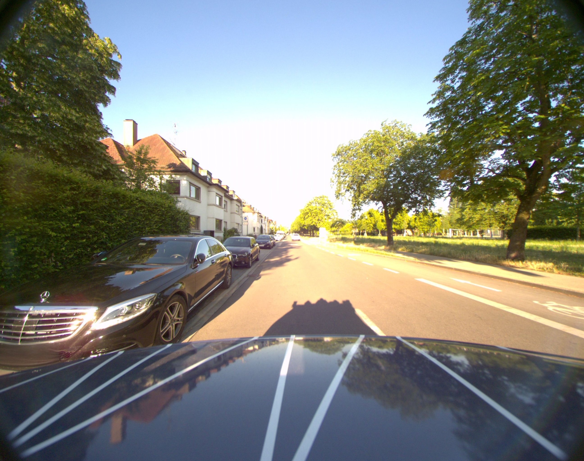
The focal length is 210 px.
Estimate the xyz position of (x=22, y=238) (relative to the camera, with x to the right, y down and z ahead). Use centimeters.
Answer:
(-577, 11, 437)

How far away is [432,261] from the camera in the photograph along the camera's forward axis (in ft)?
32.6

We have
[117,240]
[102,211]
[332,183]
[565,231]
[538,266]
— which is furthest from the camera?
[565,231]

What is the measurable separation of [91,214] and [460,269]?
12704mm

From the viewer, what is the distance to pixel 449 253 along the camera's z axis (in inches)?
484

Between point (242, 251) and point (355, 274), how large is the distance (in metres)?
4.89

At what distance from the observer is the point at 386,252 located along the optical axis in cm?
1453

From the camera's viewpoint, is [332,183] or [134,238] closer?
[134,238]

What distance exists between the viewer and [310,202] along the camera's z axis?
5723 cm

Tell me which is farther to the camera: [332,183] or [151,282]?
[332,183]

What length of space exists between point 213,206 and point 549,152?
24.0m

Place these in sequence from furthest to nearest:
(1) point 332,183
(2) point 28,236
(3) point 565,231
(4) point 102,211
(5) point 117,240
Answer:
(3) point 565,231 → (1) point 332,183 → (5) point 117,240 → (4) point 102,211 → (2) point 28,236

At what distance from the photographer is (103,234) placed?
645 cm

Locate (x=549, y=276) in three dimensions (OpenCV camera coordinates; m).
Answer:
(8.16, 1.38, 6.52)

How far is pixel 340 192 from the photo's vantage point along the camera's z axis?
57.8ft

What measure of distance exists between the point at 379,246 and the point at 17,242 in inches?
802

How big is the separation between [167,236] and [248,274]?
4.64 m

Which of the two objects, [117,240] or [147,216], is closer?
[117,240]

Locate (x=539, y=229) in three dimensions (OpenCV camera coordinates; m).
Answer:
(39.11, -0.46, 32.61)

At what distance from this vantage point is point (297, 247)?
24.0 m

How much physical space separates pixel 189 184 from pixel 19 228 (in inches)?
624

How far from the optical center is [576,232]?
2833 cm

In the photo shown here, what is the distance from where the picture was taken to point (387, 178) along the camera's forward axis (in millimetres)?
16093
